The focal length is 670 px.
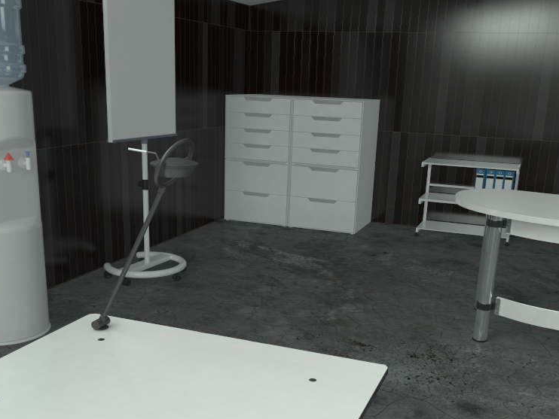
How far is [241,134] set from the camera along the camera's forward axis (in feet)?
20.2

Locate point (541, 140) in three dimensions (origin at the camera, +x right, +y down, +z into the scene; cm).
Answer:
(226, -60, 577)

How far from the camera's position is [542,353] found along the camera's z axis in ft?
11.2

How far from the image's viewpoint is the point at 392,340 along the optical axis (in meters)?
3.53

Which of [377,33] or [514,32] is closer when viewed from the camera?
[514,32]

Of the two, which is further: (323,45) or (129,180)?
(323,45)

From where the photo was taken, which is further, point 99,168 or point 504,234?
point 504,234

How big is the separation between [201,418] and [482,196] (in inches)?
105

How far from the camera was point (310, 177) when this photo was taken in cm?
598

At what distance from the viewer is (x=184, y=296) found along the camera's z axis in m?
4.14

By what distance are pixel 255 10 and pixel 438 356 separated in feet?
14.0

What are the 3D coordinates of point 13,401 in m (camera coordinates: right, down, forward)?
(-0.58, 0.42, 1.44)

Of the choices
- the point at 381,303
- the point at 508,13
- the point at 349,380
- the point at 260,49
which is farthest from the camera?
the point at 260,49

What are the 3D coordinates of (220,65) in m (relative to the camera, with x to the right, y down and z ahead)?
(-0.53, -1.29, 6.07)

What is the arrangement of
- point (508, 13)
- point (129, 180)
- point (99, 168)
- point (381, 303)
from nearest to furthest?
point (381, 303), point (99, 168), point (129, 180), point (508, 13)

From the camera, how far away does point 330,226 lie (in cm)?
600

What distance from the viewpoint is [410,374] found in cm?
313

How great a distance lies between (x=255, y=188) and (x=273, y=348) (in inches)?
177

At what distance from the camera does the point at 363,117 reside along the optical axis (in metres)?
5.73

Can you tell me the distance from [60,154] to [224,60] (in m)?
2.37

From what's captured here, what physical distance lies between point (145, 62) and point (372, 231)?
8.97 feet

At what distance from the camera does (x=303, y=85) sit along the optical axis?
6469mm

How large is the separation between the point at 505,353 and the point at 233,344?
2109 millimetres
